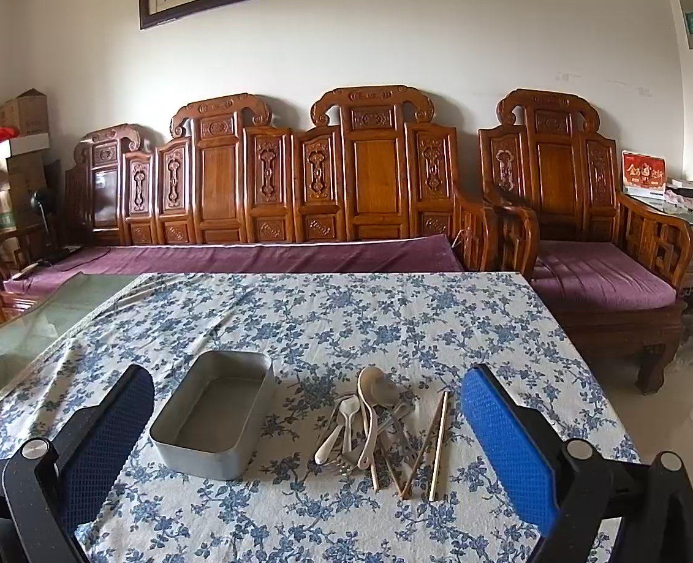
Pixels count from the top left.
> How far from the camera would you say pixel (321, 16) is?
A) 2419 millimeters
B) 4354 millimeters
C) 1344 millimeters
C
> pixel (358, 451) further than 280 millimeters from cam
A) No
B) Yes
B
> Which is the more distant of pixel (420, 270) and pixel (114, 516)?
A) pixel (114, 516)
B) pixel (420, 270)
B
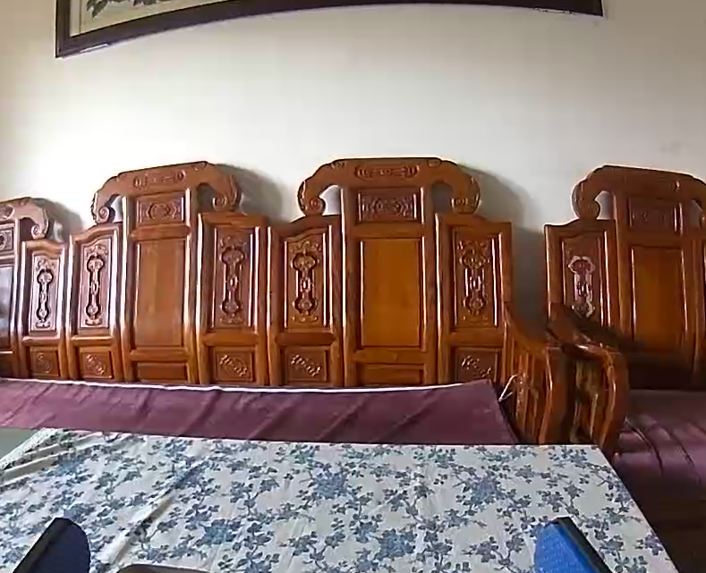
> How far from the camera would you say pixel (233, 159) is?
A) 1645 millimeters
B) 3259 millimeters
A
> pixel (557, 37) further than 830 millimeters from cam
A) Yes
B) No
A
> Which is the more distant of pixel (82, 425) and pixel (657, 258)?
A) pixel (82, 425)
B) pixel (657, 258)
B
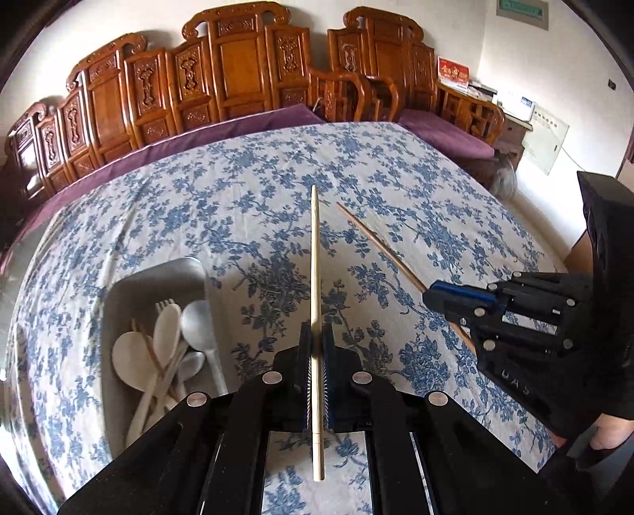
> How far from the camera would you say pixel (231, 295) is?
A) 476 millimeters
B) 245 millimeters
C) 923 millimeters
B
> pixel (147, 201) further than 200 millimeters from cam
A) Yes
B) No
A
> Which is the more distant of pixel (186, 207) and pixel (472, 138)?
A) pixel (472, 138)
B) pixel (186, 207)
A
